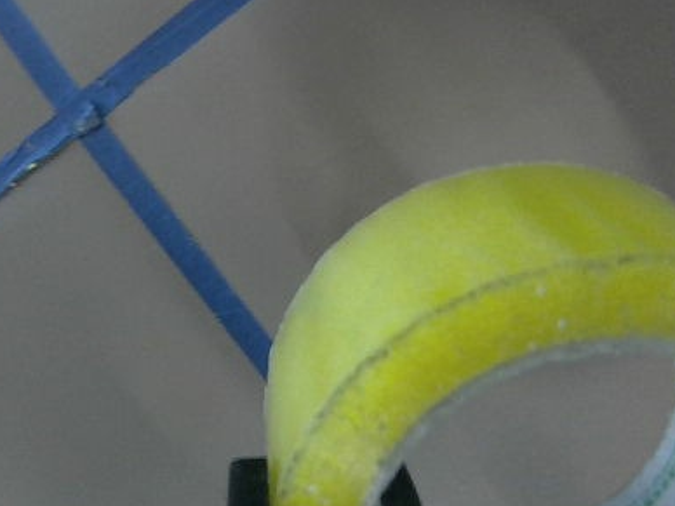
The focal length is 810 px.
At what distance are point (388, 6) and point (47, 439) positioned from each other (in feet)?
0.574

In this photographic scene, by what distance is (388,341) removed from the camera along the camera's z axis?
0.122m

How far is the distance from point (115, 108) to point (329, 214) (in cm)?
7.1

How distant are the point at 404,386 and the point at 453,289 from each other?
0.016 metres

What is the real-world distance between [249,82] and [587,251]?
0.135 metres

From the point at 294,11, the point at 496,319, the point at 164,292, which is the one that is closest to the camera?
the point at 496,319

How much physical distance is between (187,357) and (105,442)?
4.2 centimetres

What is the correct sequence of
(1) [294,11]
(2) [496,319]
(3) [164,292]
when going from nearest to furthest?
(2) [496,319], (1) [294,11], (3) [164,292]

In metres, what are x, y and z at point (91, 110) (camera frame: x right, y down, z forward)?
(-0.073, -0.042, 0.233)

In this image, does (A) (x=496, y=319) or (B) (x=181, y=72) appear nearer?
(A) (x=496, y=319)

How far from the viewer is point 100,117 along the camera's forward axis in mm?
235

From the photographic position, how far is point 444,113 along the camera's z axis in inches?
9.24

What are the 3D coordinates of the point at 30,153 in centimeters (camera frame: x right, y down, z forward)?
(-9.3, -3.0, 23.8)

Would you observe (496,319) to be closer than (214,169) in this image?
Yes

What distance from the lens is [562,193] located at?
140 mm

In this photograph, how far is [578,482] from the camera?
0.863 ft

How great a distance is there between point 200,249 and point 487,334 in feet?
0.458

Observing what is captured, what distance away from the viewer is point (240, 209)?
0.242 metres

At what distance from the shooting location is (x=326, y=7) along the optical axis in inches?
8.95

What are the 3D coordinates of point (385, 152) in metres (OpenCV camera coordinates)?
(0.014, -0.030, 0.238)

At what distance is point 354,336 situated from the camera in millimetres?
129

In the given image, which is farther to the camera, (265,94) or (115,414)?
(115,414)

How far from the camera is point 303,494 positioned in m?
0.131
